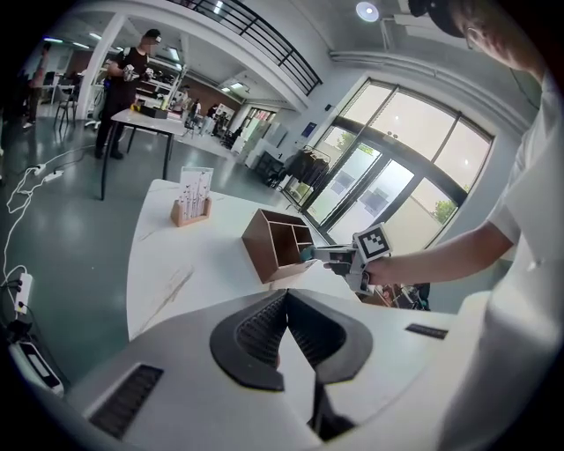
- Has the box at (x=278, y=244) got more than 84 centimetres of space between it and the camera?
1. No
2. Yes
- 1.
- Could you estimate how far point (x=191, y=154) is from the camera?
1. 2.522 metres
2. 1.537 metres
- 1.
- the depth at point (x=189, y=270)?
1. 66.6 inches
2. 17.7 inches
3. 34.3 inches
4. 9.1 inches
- 4.
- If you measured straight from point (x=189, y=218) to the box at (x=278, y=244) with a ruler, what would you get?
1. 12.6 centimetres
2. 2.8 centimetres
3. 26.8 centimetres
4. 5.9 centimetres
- 3.
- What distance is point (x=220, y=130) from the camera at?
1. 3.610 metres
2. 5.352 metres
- 2.
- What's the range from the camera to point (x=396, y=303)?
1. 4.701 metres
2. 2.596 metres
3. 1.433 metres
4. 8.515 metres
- 3.
